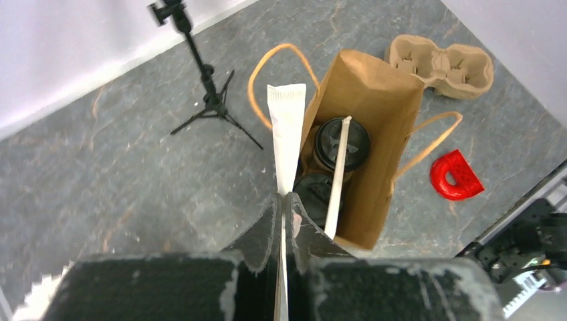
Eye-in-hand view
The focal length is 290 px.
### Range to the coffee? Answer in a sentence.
The depth is 455 mm.

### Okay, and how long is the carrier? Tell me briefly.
Roughly 219 mm.

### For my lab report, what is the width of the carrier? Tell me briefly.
Approximately 88 mm.

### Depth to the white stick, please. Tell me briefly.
Around 133 mm.

